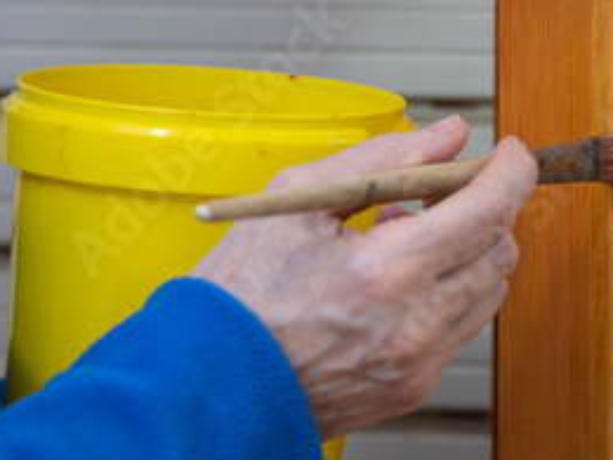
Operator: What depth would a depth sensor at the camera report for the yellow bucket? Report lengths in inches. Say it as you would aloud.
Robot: Thirty inches.
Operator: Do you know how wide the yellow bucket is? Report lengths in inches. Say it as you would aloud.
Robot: Seven inches.
